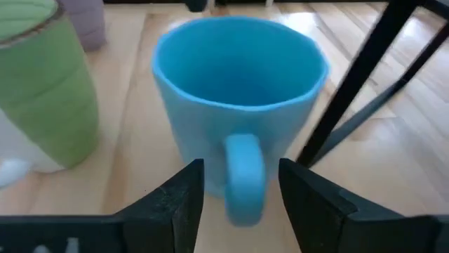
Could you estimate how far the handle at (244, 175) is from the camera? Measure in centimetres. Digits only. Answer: 8.6
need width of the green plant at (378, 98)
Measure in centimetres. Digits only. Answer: can't see any green plant
